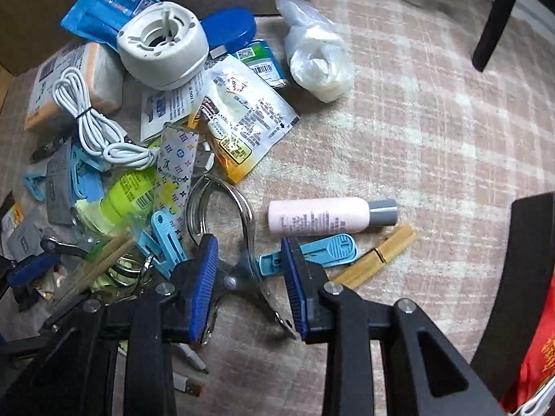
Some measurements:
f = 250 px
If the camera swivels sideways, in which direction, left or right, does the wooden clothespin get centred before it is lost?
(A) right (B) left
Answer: A
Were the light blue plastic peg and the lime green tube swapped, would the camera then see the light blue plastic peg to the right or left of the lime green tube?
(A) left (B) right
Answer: A
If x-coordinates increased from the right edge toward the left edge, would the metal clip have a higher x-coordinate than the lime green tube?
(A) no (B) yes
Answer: A
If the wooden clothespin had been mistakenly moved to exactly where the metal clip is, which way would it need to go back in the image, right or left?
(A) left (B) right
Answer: B
